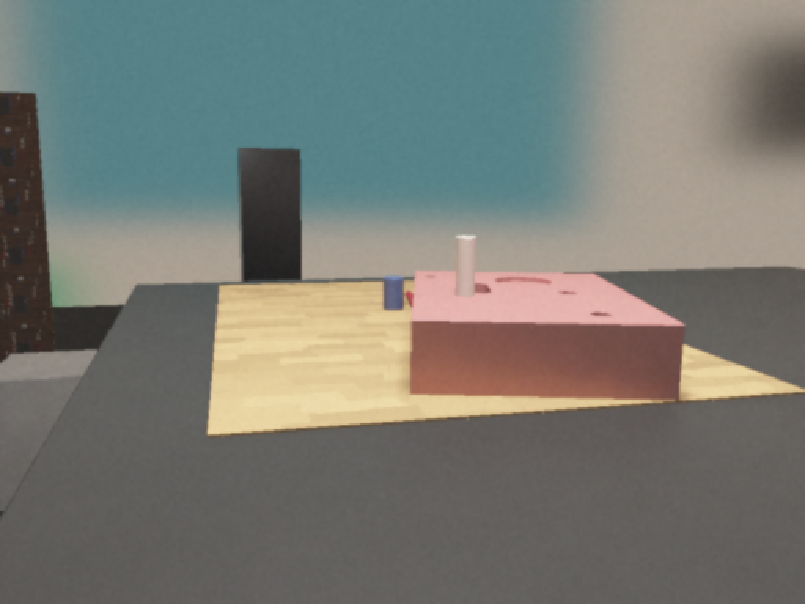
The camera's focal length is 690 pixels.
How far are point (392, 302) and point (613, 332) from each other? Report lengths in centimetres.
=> ~26.8 cm
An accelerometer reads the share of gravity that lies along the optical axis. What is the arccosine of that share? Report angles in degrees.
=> ~80°
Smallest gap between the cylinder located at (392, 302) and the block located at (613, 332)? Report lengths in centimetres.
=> ~4.4 cm
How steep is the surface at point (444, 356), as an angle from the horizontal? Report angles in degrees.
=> ~90°
